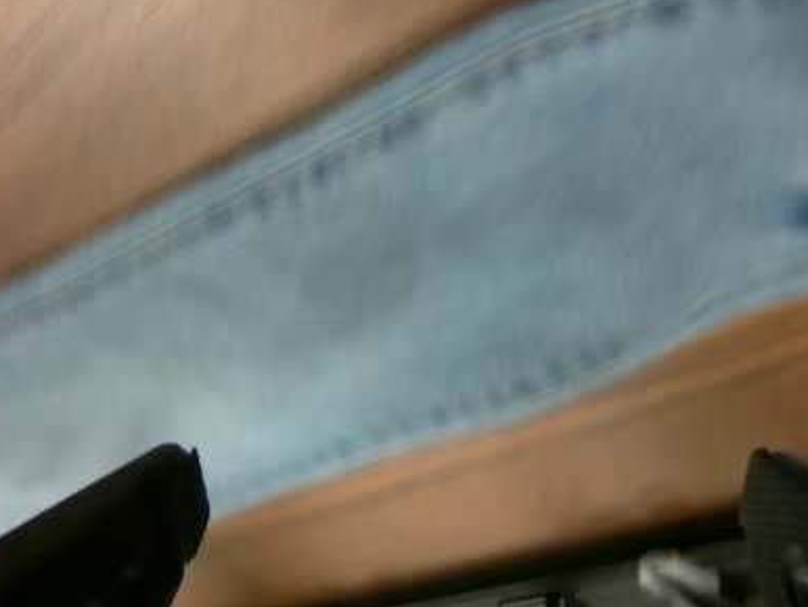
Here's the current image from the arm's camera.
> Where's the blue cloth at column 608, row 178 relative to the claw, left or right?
right
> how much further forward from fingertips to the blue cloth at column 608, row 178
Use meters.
0.132
